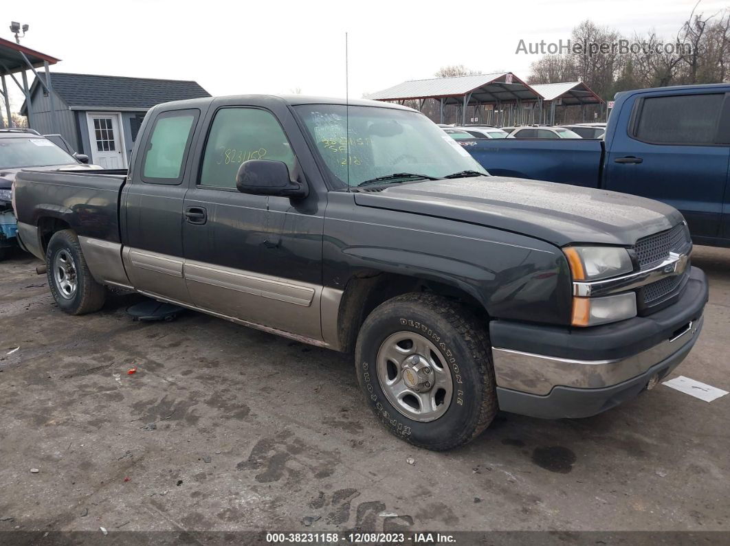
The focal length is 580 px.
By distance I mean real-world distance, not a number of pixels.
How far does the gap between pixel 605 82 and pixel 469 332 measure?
53011 mm

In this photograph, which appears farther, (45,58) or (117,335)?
(45,58)

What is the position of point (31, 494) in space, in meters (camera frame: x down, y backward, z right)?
(1.06, -2.76, -1.59)

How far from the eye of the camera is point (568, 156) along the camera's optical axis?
6625mm

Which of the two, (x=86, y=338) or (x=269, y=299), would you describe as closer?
(x=269, y=299)

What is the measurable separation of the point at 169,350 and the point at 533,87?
115 ft

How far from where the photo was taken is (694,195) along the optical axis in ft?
19.8

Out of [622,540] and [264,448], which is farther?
[264,448]

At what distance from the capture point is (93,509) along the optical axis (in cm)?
263

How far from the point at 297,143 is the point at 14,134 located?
26.6ft

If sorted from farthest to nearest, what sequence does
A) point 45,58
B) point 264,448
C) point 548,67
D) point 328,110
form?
1. point 548,67
2. point 45,58
3. point 328,110
4. point 264,448

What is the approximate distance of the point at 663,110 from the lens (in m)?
6.31

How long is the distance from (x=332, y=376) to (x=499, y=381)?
1623 mm

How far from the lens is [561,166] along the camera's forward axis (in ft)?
21.8

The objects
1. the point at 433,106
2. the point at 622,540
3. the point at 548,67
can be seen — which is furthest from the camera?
the point at 548,67

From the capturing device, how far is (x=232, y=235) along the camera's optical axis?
3725 mm

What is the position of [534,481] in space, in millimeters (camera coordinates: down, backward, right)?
(1024, -2824, 830)

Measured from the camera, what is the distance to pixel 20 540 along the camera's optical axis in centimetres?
244

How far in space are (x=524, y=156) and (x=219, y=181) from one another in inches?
165

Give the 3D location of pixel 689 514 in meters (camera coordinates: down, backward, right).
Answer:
(1.07, -2.55, 1.44)

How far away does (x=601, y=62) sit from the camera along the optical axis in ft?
166

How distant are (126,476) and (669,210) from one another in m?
3.30

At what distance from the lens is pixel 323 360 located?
4344 mm
